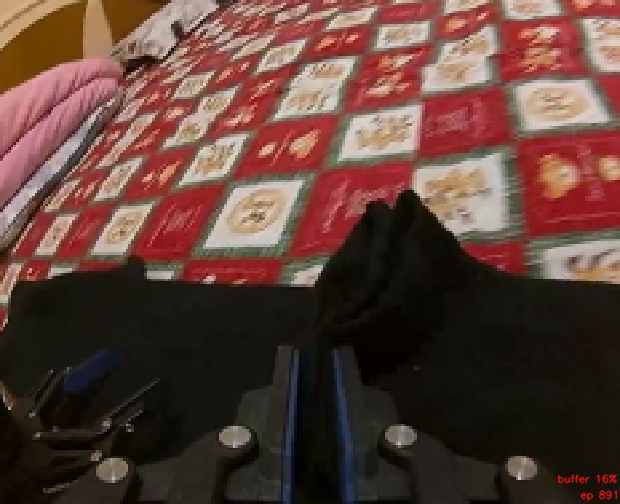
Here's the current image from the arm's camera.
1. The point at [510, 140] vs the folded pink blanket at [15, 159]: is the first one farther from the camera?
No.
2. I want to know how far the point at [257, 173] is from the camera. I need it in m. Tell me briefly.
It's about 0.384 meters away.
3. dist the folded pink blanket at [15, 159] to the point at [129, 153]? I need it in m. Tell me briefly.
Around 0.301 meters, point to point.
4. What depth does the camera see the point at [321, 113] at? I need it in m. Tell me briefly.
Maybe 0.422 meters.
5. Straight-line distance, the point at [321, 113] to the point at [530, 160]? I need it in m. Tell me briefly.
Roughly 0.241 meters in a straight line.
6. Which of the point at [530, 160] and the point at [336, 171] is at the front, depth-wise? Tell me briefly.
The point at [530, 160], by the look of it.
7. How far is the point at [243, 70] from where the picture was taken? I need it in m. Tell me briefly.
Roughly 0.618 meters from the viewpoint.
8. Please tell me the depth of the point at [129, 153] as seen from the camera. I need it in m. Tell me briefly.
0.583 meters or so.
